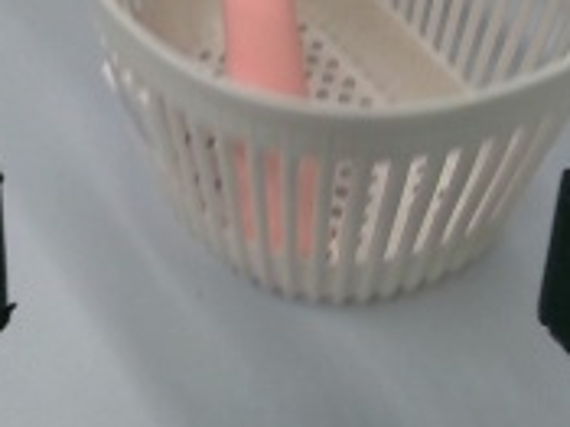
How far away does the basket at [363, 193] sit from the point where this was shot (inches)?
7 in

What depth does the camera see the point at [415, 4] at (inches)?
10 in

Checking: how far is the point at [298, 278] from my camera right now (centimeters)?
22 cm

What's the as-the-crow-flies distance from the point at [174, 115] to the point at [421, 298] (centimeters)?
10 cm

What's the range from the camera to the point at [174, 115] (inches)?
7 in

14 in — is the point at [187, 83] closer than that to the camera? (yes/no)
yes

